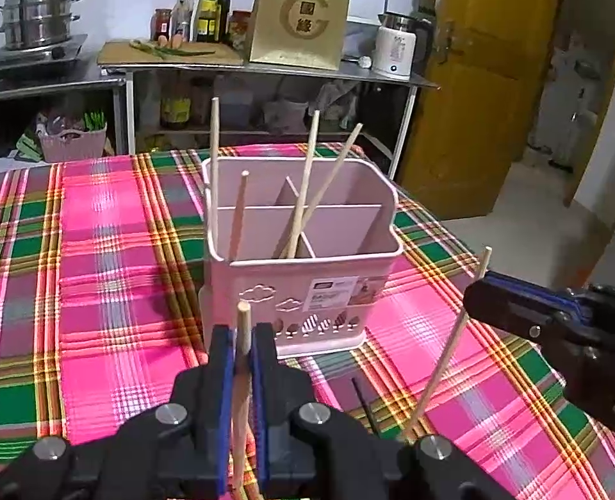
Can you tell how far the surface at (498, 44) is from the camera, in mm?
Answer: 1434
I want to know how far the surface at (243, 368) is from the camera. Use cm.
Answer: 11.2
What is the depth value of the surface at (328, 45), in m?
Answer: 1.127
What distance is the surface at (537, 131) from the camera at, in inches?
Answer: 122.8
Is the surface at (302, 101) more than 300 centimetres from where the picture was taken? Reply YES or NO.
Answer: NO
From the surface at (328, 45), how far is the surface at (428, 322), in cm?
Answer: 102.5
